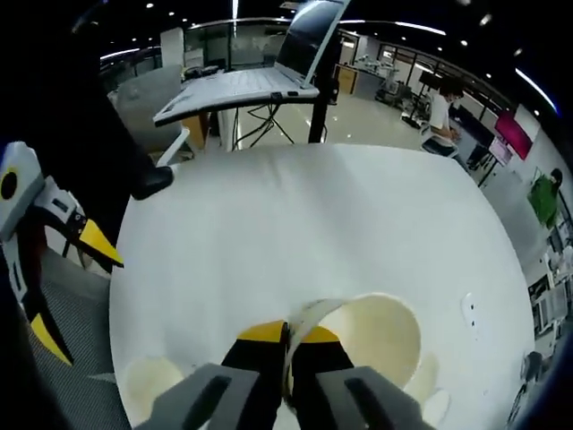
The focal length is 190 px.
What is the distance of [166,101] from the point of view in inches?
21.86

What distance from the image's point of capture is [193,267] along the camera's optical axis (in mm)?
229

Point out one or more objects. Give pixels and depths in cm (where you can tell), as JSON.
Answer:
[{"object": "held cup", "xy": [376, 336]}, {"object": "stand", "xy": [260, 72], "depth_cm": 34.3}, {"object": "upright cup", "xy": [152, 383]}]

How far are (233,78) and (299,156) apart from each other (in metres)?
0.254

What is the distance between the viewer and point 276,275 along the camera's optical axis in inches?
9.24

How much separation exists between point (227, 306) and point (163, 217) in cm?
19.2

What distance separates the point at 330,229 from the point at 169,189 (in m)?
0.306

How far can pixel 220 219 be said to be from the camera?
276 mm

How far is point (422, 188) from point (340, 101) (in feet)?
11.593

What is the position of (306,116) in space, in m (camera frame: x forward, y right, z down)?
(2.218, 0.266, -1.556)

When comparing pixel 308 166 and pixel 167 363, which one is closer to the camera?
pixel 167 363

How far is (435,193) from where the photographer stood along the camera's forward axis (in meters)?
0.381

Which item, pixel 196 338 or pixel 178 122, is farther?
pixel 178 122

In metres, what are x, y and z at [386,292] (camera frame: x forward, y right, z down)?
(0.229, 0.140, 0.089)

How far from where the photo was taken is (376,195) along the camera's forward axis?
1.110 feet

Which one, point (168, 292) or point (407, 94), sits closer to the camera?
point (168, 292)

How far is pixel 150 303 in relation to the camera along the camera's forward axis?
191mm

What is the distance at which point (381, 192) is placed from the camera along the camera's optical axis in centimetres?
34.7
